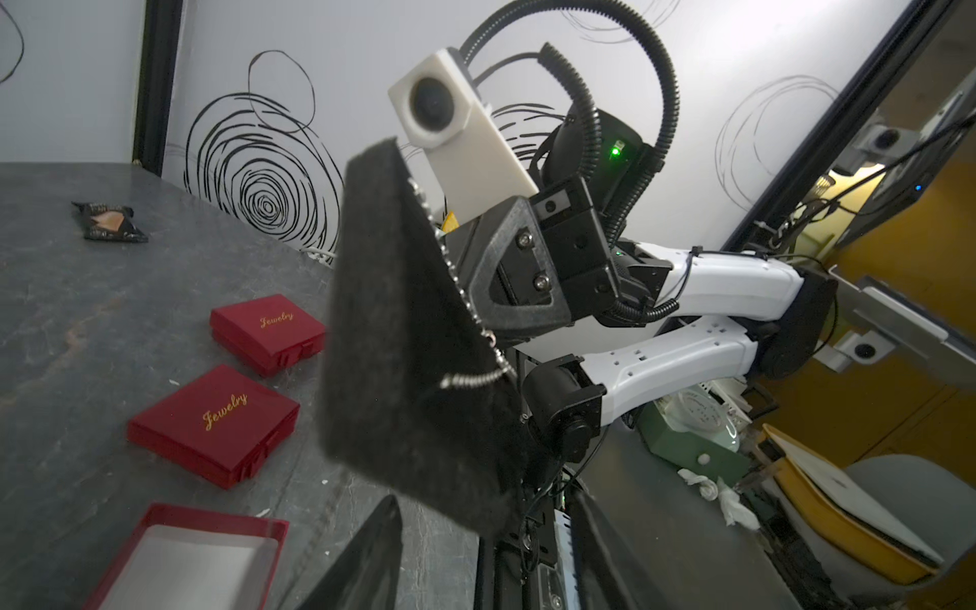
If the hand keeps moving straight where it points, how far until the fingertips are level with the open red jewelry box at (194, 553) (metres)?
roughly 0.072 m

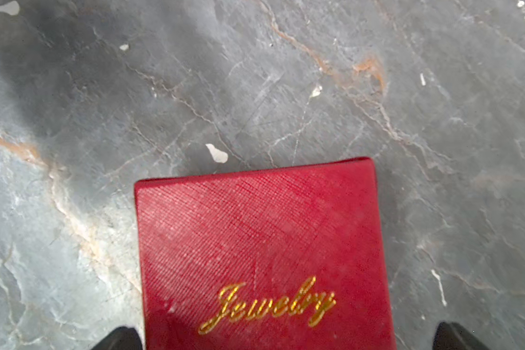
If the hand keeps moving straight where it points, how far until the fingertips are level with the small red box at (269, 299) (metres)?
roughly 0.012 m

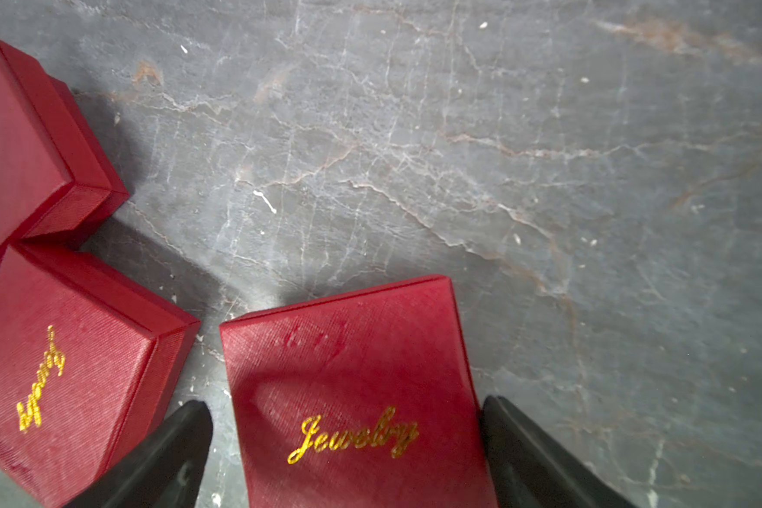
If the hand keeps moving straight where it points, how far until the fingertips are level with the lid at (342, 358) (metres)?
roughly 0.008 m

